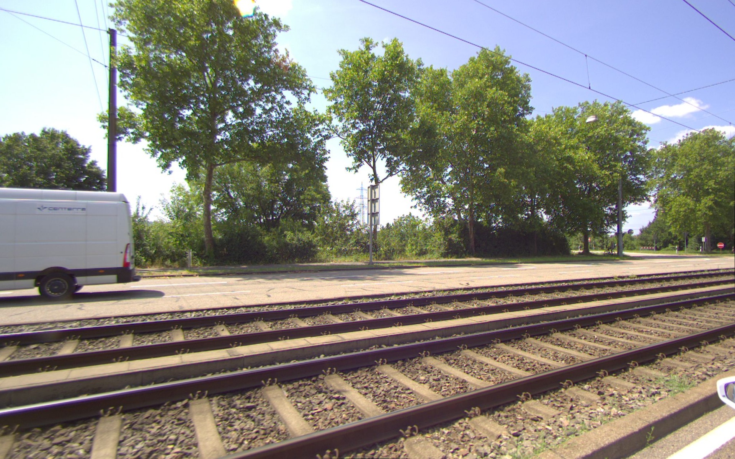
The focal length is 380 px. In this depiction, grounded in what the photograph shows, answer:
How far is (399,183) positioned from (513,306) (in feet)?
111

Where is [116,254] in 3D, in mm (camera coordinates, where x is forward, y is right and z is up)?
(9997, -6734, -580)

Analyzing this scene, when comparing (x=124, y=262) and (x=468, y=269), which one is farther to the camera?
(x=468, y=269)

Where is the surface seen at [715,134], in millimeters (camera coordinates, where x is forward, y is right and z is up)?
(52888, 48445, 13213)

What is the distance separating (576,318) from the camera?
6687mm

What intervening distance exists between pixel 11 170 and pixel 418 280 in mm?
32628

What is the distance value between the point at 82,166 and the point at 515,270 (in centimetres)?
3659

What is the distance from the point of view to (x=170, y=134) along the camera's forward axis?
2039cm

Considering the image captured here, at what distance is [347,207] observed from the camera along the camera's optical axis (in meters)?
31.0

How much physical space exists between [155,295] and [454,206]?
3166 cm

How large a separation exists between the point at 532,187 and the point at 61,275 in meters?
36.3

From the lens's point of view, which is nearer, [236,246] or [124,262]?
[124,262]

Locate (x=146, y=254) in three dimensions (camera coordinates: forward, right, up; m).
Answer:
(10.37, -6.15, -0.60)

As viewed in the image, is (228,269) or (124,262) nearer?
(124,262)

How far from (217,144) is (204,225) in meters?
9.91

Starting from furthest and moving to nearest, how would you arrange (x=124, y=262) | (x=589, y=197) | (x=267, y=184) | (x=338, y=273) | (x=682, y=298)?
(x=267, y=184), (x=589, y=197), (x=338, y=273), (x=124, y=262), (x=682, y=298)

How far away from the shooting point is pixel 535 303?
8.47 m

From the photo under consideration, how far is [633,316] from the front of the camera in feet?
24.0

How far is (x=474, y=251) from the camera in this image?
3652 cm

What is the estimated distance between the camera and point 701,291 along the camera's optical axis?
10.8 meters

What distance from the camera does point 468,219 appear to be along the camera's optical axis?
36.1 metres

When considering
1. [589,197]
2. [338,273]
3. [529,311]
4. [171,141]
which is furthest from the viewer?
[589,197]

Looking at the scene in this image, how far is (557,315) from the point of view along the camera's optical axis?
24.0 ft
